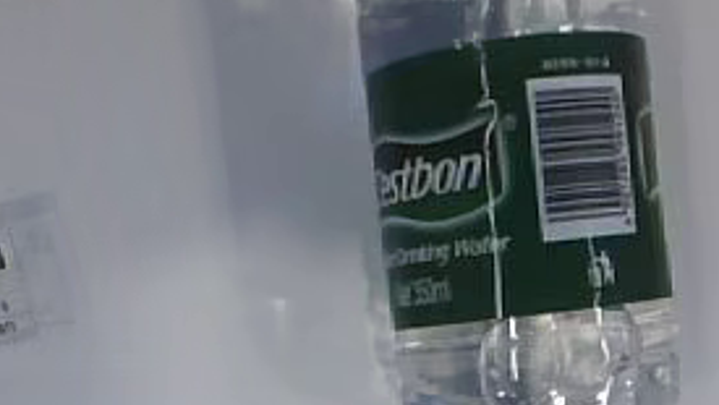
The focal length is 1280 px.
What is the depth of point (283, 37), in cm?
29.7
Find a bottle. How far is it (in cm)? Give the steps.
Location: (503, 50)
Endpoints: (375, 143), (651, 114)
Size in the image = sqrt((651 - 375)**2 + (143 - 114)**2) = 278 px
Actual size ~ 5.5 cm
Depth = focal length * actual size / size in the image = 1280 * 5.5 / 278 = 25.3 cm
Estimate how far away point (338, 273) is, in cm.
30.2
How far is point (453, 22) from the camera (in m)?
0.249
